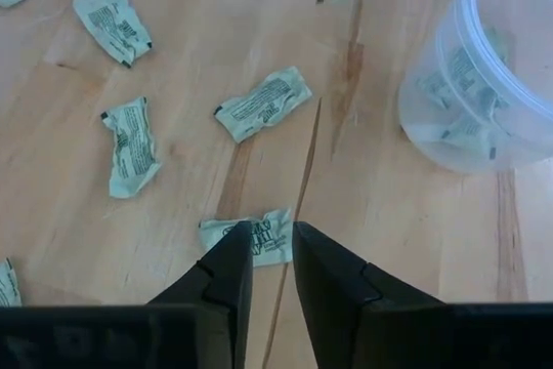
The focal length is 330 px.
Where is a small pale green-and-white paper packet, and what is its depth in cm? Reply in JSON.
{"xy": [137, 165], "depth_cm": 18.4}
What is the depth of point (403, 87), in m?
0.210
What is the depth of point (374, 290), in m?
0.064
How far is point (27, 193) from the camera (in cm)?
17.9
